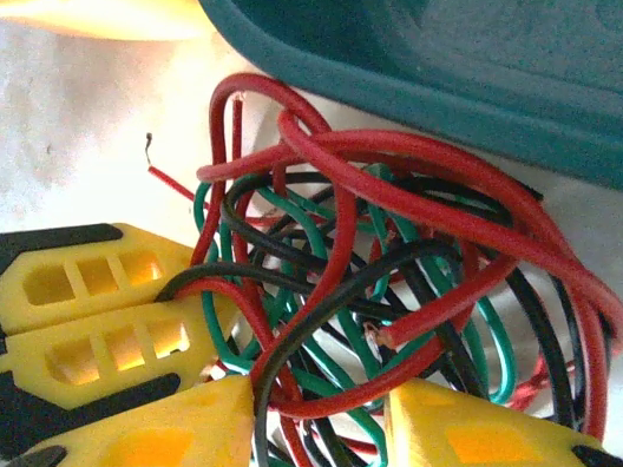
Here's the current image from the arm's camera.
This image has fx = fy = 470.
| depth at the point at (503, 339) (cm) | 11.0 |
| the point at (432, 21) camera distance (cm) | 12.8 |
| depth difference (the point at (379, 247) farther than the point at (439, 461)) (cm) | 5.1 |
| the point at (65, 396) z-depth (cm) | 10.0 |
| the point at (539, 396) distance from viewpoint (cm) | 11.8 |
